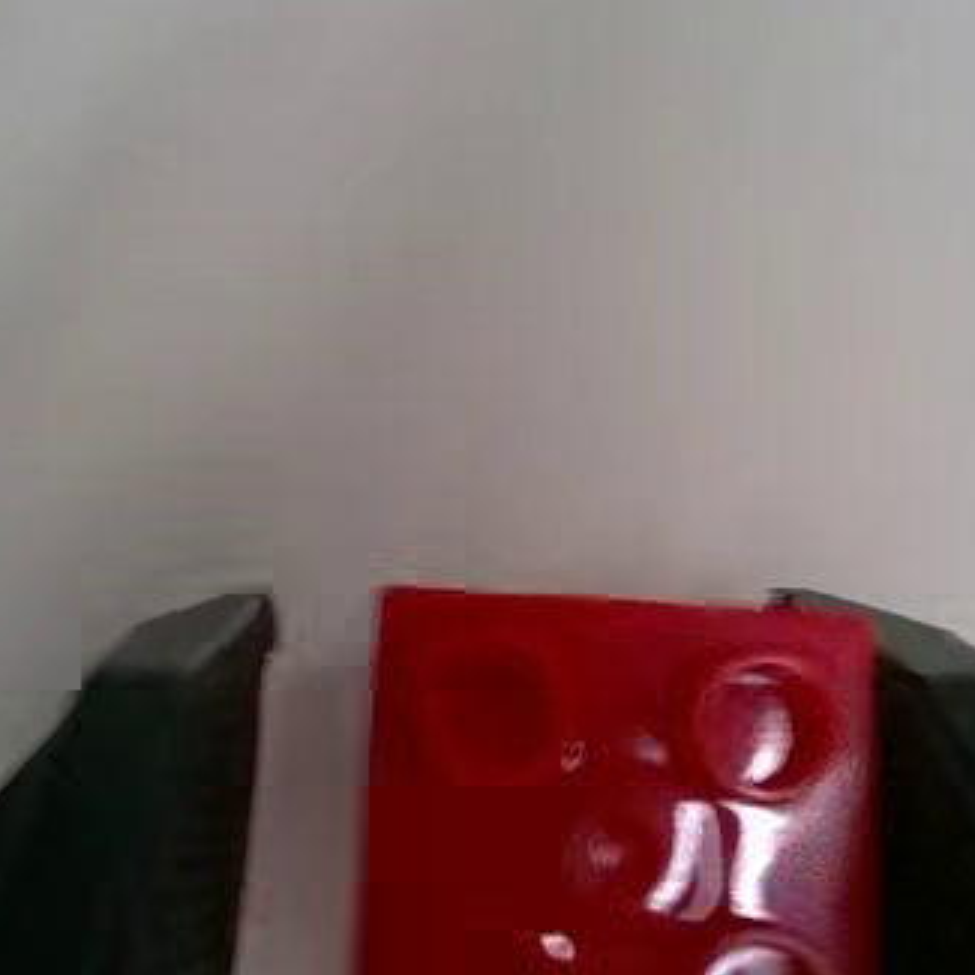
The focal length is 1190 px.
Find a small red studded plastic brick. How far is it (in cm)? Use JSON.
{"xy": [622, 898], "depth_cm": 7.7}
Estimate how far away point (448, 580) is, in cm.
11.2
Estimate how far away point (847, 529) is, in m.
0.115
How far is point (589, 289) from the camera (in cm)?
12.2
